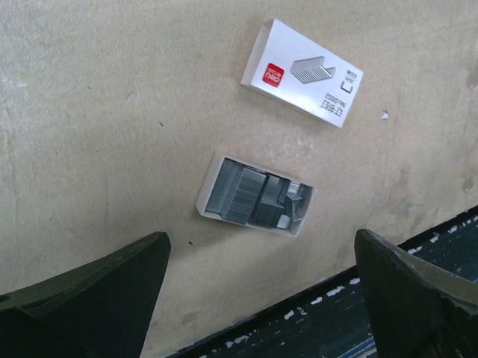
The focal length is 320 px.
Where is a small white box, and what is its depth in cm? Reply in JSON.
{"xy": [296, 74], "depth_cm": 14.5}
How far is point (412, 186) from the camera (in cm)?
22.3
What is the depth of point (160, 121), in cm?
14.2
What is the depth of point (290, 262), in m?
0.196
